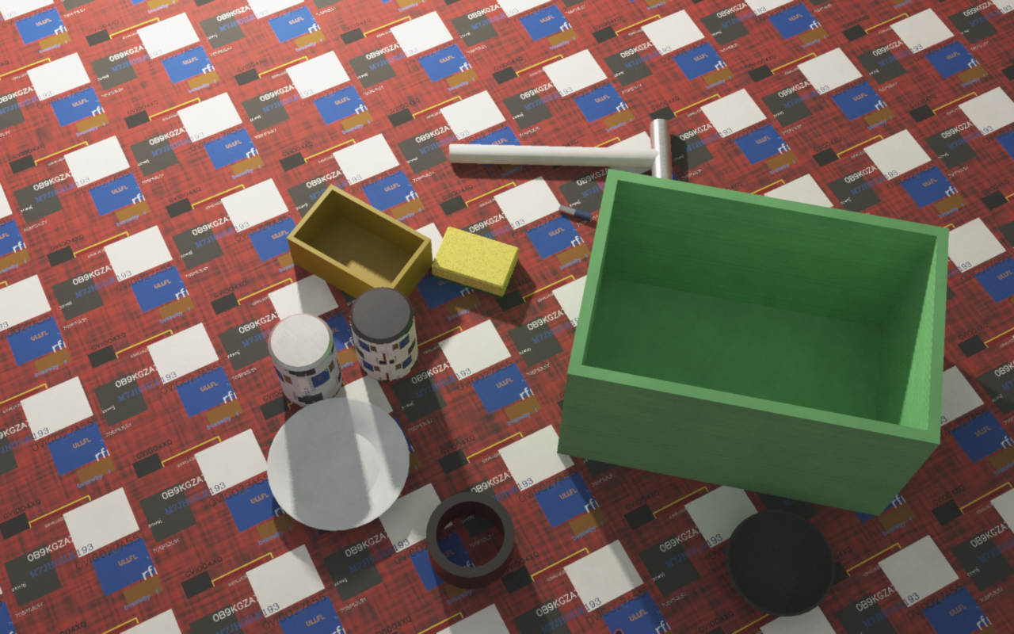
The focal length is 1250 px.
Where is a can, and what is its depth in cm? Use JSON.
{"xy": [305, 359], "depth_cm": 140.8}
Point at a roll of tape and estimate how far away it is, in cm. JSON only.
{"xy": [462, 509], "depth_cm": 141.7}
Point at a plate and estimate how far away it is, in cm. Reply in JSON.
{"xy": [337, 464], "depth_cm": 146.3}
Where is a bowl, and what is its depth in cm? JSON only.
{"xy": [779, 563], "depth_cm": 141.4}
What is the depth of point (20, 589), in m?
1.393
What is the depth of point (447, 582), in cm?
140.0
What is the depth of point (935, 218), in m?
1.639
